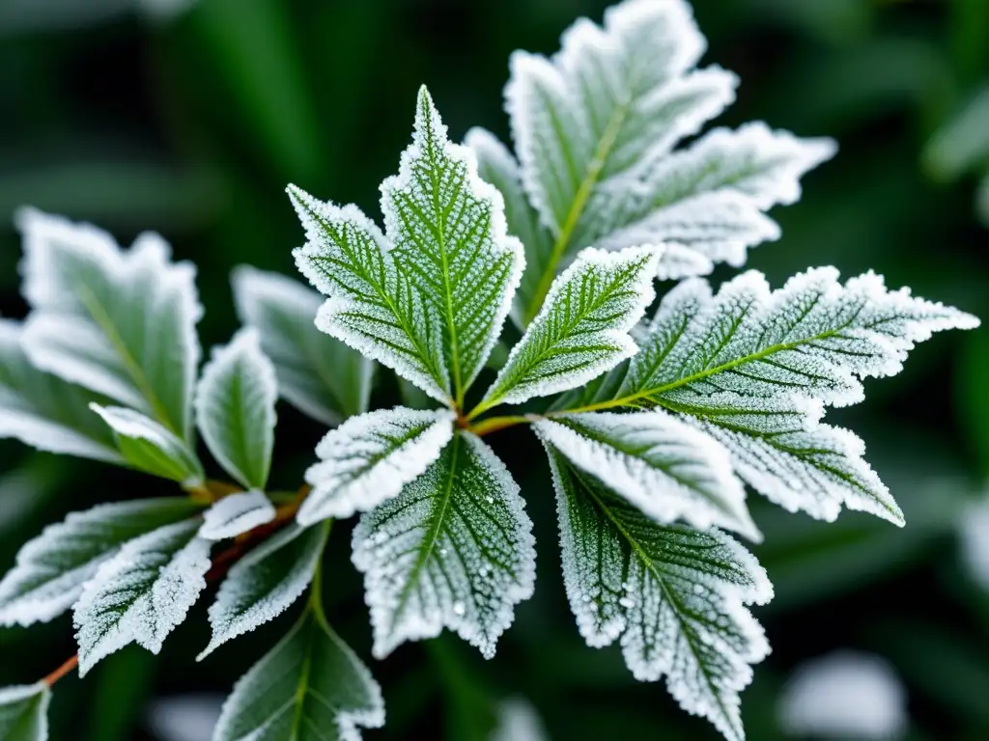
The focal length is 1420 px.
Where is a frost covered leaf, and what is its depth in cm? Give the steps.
Pixel: (782, 374)
Endpoints: (631, 366), (975, 324)
Size in pixels = sqrt((975 - 631)**2 + (366 - 324)**2) = 347 px
Actual size ~ 5.8 cm
Distance = focal length * actual size / size in pixels = 1420 * 5.8 / 347 = 23.7 cm
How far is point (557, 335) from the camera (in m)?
0.241
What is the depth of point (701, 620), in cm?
23.5
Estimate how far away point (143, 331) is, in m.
0.297
